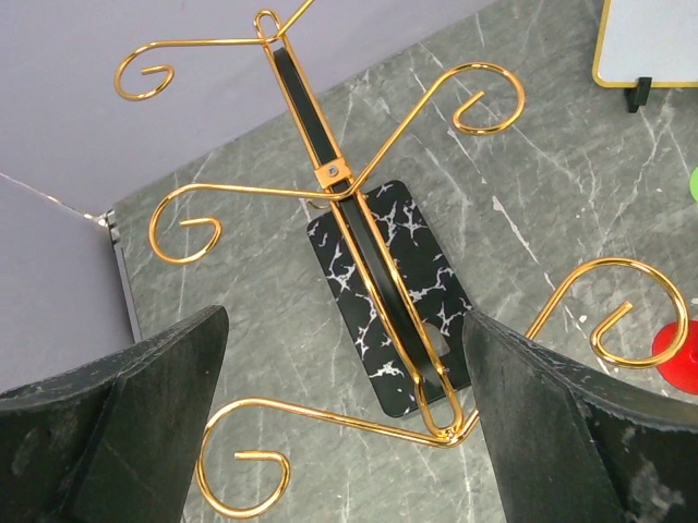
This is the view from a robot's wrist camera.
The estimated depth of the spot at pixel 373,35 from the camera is 23 inches.
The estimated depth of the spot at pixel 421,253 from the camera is 20 inches.
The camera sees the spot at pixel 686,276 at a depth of 18 inches.
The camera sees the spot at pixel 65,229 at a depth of 24 inches.
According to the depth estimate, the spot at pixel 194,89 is 22 inches from the camera.
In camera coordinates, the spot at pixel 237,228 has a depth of 24 inches.
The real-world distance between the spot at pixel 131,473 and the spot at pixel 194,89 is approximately 22 inches.
